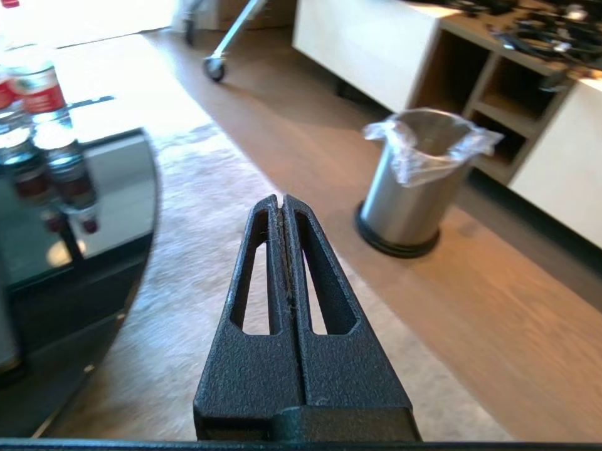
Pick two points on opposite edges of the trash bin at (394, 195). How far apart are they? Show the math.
True size: about 36.5 cm
Endpoints: (366, 241), (446, 112)
Size in pixels = sqrt((446 - 366)^2 + (241 - 112)^2) = 152 px
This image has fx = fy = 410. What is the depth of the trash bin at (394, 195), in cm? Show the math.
Depth = focal length * true size / size in pixels = 410 * 36.5 / 152 = 98.5 cm
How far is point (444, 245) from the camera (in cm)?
109.1
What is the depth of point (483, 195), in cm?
122.7
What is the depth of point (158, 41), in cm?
188.3
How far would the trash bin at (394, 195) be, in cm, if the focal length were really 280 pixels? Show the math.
Depth = focal length * true size / size in pixels = 280 * 36.5 / 152 = 67.2 cm
